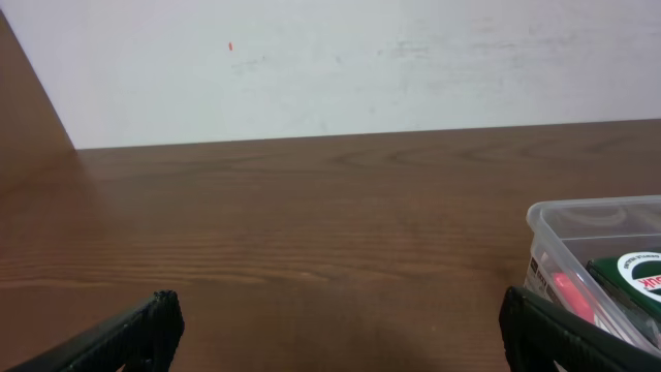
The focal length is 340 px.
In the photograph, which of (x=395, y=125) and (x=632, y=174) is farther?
(x=395, y=125)

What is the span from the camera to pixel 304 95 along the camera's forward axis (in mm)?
587

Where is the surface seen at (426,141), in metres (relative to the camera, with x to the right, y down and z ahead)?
(0.161, -0.079, 0.578)

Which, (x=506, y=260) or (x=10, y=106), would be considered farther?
(x=10, y=106)

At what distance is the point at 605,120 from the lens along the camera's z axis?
0.59 meters

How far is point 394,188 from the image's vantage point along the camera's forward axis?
0.46 meters

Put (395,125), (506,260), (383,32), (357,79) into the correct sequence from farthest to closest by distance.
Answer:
(395,125) > (357,79) > (383,32) > (506,260)

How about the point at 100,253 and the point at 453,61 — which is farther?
the point at 453,61

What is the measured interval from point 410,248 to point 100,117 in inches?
24.19

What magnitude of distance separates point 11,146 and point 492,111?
806mm

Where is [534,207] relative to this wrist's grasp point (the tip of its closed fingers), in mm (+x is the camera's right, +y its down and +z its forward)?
(149, -19, 149)

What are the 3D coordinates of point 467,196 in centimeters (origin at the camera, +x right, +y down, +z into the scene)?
(17.4, 1.3, 43.1)

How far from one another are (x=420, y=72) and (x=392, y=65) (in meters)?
0.05

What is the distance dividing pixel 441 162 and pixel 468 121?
0.14m

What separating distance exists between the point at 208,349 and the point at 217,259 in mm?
107

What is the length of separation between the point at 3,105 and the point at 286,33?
1.519 feet

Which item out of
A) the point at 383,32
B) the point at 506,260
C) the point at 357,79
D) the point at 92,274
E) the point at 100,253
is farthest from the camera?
the point at 357,79

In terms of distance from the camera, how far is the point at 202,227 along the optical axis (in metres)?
0.41

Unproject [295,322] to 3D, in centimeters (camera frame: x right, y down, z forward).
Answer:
(-3.2, 11.8, 29.0)

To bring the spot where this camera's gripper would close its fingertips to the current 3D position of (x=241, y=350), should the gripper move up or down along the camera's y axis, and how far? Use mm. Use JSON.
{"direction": "down", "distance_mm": 99}

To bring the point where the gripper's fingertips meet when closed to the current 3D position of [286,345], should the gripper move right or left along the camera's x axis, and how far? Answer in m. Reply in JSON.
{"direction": "left", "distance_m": 0.036}

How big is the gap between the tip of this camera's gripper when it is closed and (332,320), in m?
0.21

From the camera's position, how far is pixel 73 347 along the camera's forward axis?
62mm

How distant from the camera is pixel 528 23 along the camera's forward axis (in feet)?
1.68

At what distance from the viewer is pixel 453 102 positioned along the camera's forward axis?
0.58m

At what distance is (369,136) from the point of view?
0.61 m

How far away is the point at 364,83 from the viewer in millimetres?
572
